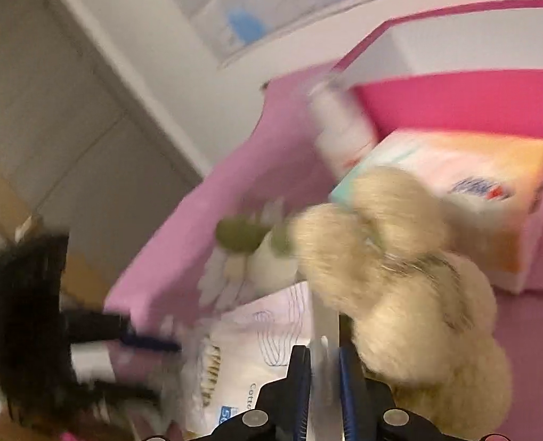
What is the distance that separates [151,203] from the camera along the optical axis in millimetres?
1451

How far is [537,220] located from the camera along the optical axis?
0.408 ft

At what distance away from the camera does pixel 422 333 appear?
0.280ft

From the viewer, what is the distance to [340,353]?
100mm

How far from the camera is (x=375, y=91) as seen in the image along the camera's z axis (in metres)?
0.213

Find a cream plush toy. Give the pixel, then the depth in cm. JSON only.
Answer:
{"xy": [409, 301], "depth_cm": 8.7}

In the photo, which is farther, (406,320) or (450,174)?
(450,174)

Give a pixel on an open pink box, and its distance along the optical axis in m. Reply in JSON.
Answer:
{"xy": [537, 130], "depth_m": 0.138}

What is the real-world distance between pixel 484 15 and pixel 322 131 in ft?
0.730

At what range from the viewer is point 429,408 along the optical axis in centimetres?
8.4

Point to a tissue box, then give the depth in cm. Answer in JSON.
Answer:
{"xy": [478, 184], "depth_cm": 13.4}

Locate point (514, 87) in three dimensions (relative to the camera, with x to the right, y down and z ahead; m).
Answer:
(0.126, -0.080, 0.133)

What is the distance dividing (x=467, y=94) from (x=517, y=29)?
0.566 ft

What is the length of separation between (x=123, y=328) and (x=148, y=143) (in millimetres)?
1325

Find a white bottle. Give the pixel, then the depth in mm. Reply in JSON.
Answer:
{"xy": [340, 125], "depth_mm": 218}

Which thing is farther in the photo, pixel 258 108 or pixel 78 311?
pixel 258 108

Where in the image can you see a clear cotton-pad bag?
(265, 349)

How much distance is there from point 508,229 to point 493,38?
0.867 feet

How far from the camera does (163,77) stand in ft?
3.631

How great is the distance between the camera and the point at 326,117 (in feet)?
0.712

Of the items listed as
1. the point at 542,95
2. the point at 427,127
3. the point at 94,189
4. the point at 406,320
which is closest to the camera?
the point at 406,320

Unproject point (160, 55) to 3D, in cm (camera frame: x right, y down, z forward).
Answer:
(-39.6, -57.1, 98.2)
